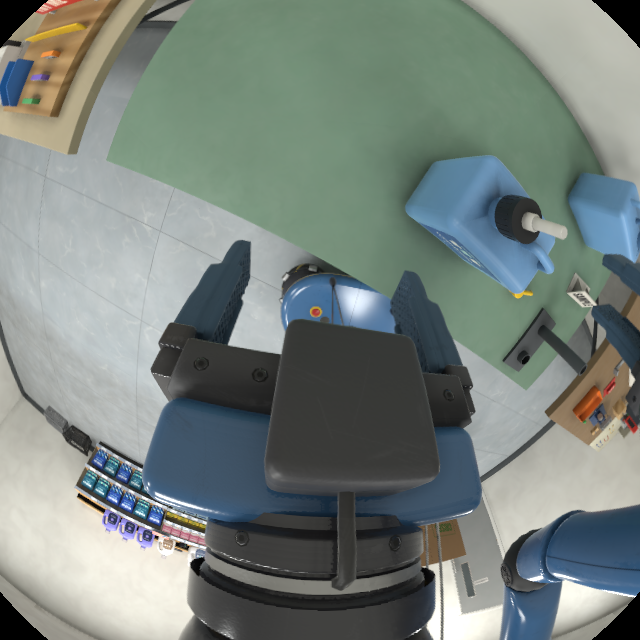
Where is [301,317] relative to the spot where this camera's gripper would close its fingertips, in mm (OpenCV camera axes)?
(-78, 19, 858)

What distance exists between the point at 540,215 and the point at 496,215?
0.169ft

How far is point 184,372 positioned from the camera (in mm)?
64

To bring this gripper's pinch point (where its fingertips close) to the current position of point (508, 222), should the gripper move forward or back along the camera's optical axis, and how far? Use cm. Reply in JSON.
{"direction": "forward", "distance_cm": 2.9}

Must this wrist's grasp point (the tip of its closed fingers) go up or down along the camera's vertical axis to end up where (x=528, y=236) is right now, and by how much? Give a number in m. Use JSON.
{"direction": "up", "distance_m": 0.055}

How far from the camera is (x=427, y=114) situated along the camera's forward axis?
29.3cm

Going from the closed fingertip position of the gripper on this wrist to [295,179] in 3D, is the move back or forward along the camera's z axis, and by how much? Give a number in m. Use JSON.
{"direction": "forward", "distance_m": 0.201}

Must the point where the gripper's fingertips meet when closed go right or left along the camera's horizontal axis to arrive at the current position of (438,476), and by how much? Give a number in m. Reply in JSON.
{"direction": "right", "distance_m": 0.028}

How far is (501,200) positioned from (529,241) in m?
0.05

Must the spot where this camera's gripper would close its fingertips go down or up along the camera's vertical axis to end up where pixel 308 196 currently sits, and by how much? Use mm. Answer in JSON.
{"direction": "up", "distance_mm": 167}

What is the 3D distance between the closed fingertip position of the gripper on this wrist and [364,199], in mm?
281

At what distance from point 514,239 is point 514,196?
0.04 m

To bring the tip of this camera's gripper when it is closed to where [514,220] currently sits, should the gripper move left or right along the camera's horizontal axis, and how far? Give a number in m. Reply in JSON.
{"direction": "right", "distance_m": 0.182}

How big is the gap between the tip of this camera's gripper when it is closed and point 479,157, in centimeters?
24.6

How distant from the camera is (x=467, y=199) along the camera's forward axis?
0.22m

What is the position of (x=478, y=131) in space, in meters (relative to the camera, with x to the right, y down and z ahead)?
(0.281, -0.334, 0.297)

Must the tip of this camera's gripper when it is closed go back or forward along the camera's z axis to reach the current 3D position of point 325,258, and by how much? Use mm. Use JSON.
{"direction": "forward", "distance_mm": 267}

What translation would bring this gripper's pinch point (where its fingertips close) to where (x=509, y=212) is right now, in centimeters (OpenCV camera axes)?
(17.8, -7.4, 2.4)

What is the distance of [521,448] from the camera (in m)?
2.28

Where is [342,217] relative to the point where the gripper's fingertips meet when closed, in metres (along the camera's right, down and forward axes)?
(0.033, -0.137, 0.232)
